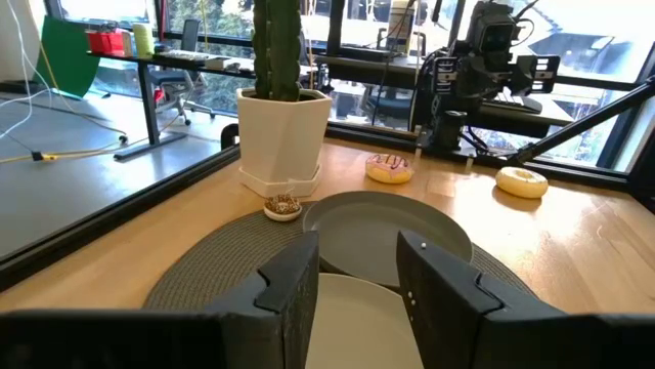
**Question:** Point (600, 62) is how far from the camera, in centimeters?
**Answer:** Approx. 255.8 cm

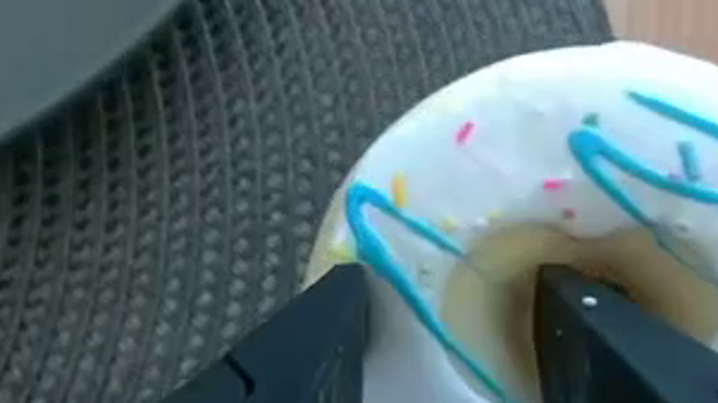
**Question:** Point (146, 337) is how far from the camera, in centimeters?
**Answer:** Approx. 12.8 cm

